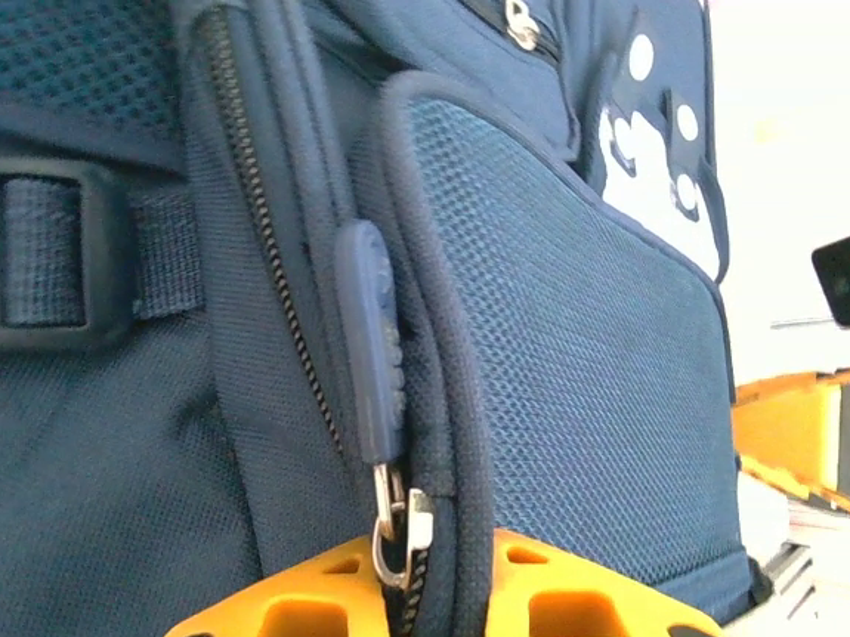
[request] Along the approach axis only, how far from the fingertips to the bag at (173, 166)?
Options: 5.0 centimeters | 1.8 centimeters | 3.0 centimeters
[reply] 5.0 centimeters
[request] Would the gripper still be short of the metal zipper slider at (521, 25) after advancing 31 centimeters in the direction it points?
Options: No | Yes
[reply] No
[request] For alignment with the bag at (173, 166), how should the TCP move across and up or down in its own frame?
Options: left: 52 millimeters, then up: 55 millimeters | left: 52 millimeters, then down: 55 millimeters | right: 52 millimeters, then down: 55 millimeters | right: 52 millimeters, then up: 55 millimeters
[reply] left: 52 millimeters, then up: 55 millimeters
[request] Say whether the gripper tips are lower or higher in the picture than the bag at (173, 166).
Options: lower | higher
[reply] lower
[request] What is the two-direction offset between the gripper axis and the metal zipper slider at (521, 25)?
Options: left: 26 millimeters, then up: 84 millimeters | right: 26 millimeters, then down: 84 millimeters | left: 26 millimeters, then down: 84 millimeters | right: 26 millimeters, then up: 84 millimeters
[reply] right: 26 millimeters, then up: 84 millimeters
